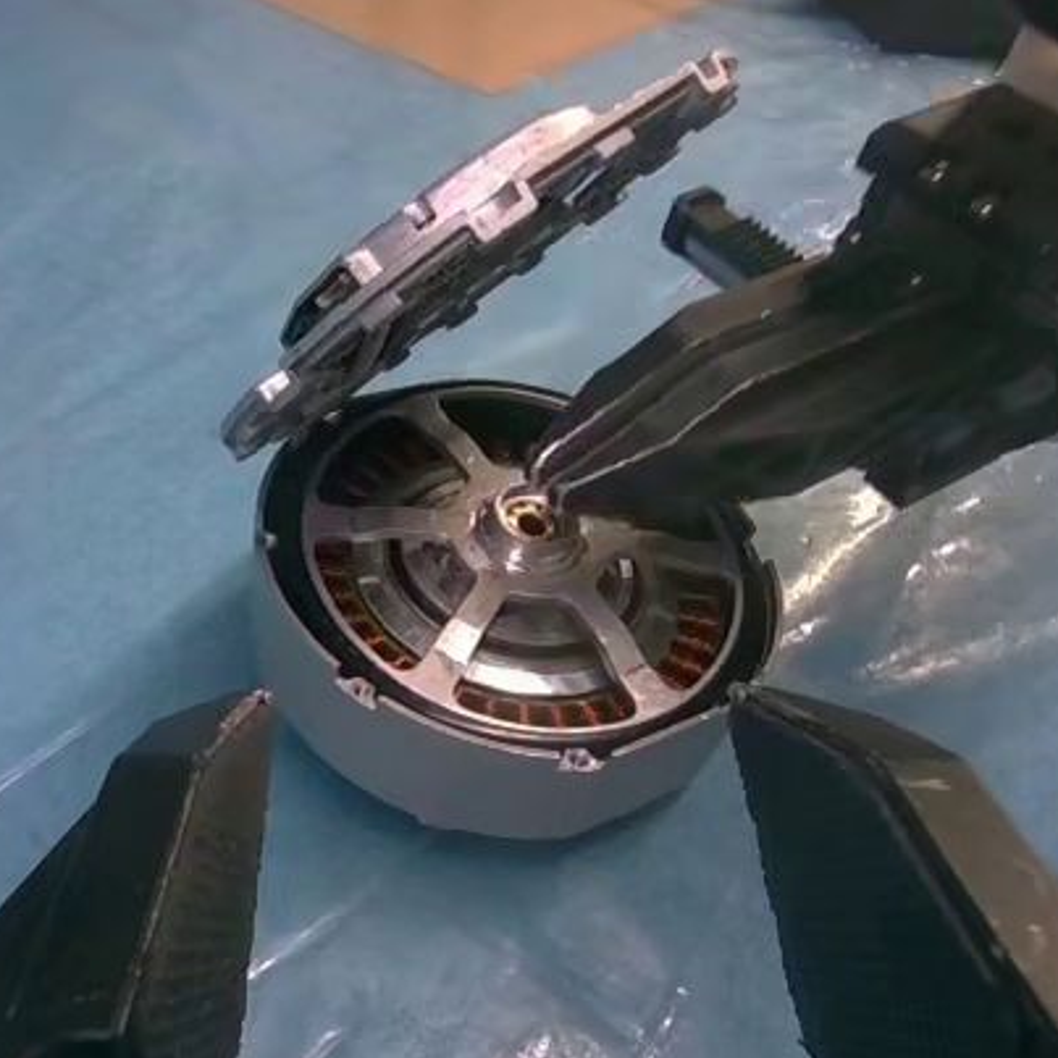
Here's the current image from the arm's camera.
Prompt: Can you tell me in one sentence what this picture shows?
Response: A black gripper-like tool reaches toward the centre of an opened round motor while two more black gripper fingers sit in the foreground on either side of it.

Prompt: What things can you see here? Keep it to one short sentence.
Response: An open round motor, a metal cover-like part leaning on it, black gripper fingers, a blue surface and a tan piece in the background.

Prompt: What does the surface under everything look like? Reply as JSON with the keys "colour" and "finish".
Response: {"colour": "blue", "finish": "shiny in places, with wrinkled, plastic-like reflections"}

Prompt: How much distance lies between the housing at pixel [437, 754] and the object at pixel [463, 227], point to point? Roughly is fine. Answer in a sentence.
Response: I get 0.08 m.

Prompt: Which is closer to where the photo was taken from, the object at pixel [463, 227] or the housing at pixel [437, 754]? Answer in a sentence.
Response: I'd say the object at pixel [463, 227].

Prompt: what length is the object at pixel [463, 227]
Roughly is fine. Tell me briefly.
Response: About 0.08 m.

